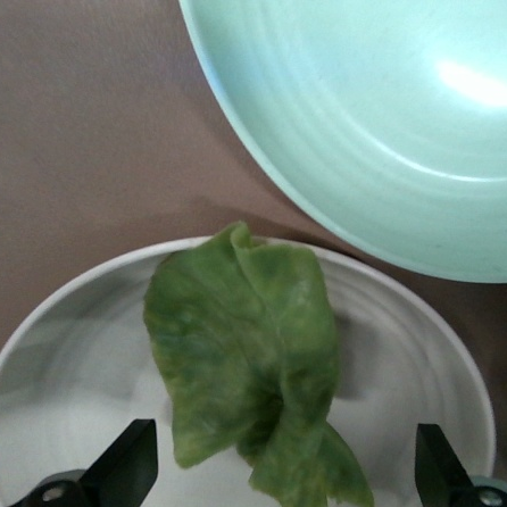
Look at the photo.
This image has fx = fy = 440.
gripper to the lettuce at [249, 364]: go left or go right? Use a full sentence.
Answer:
To center on the lettuce at [249, 364], the arm must translate left.
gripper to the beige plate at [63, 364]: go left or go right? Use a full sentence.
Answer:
To center on the beige plate at [63, 364], the arm must translate left.
